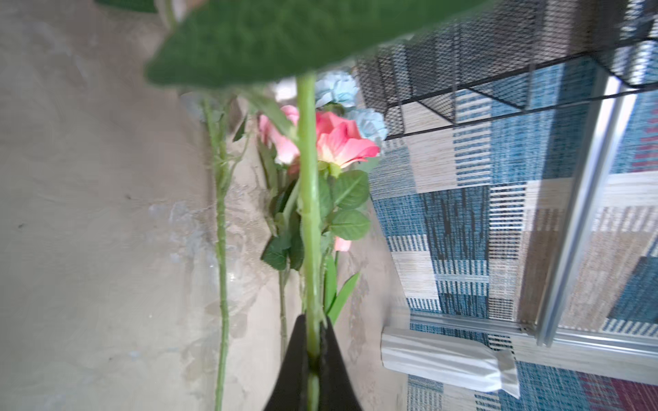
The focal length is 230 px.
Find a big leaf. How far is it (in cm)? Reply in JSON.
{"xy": [350, 224], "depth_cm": 25.5}
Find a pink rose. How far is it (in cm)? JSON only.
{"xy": [343, 149], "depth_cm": 24.3}
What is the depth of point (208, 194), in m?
0.183
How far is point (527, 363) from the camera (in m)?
0.681
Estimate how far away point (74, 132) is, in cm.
11.9
